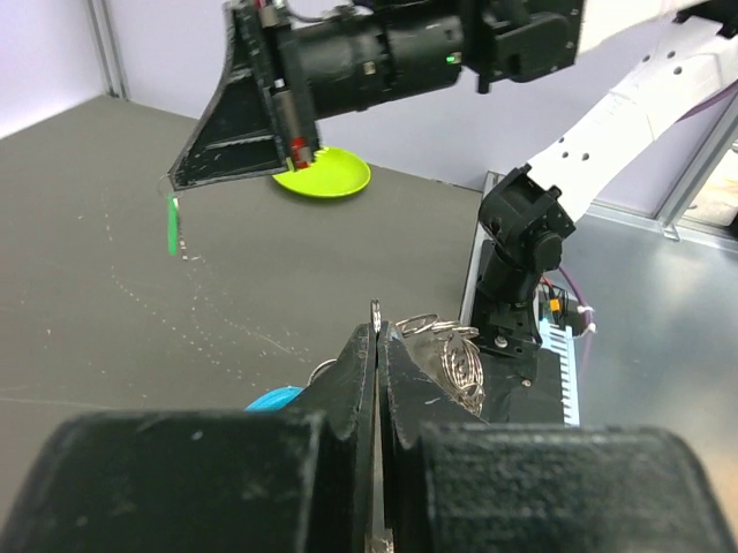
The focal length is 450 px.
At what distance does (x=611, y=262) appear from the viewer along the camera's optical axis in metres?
0.635

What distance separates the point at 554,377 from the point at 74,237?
1.840ft

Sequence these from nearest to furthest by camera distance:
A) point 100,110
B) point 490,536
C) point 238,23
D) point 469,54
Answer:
point 490,536
point 238,23
point 469,54
point 100,110

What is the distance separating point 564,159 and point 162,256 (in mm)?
447

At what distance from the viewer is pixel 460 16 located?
0.914 ft

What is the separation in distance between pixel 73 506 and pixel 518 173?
468 millimetres

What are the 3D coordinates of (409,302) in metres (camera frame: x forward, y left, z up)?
(0.521, -0.040, -0.029)

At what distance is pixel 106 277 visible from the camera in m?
0.485

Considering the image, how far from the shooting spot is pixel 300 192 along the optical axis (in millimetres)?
636

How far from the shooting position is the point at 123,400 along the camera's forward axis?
0.383m

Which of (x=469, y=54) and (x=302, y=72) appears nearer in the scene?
(x=302, y=72)

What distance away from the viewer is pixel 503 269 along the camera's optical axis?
49.1 cm

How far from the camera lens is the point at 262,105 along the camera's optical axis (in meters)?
0.280

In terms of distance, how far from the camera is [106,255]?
51.0 centimetres

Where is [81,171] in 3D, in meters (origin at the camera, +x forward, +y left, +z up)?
(0.627, 0.413, 0.150)

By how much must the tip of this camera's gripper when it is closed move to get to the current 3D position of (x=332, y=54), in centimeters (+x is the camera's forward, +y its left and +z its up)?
(11.9, 2.6, 15.3)

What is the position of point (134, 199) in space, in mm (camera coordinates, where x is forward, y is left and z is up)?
(593, 319, 103)

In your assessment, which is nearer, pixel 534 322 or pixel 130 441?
pixel 130 441

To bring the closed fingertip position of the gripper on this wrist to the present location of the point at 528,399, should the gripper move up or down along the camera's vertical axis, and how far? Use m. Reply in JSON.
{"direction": "down", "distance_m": 0.099}

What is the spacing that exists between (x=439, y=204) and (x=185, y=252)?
0.369 meters

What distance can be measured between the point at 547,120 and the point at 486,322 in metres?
0.389

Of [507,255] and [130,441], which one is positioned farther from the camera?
[507,255]

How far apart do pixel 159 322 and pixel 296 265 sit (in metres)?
0.163

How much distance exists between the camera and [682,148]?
0.672 metres

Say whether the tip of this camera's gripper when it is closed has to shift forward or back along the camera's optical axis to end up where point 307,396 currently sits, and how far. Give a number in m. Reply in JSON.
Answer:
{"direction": "back", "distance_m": 0.063}

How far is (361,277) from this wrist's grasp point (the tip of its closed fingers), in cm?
39.3

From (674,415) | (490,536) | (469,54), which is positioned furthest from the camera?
(674,415)
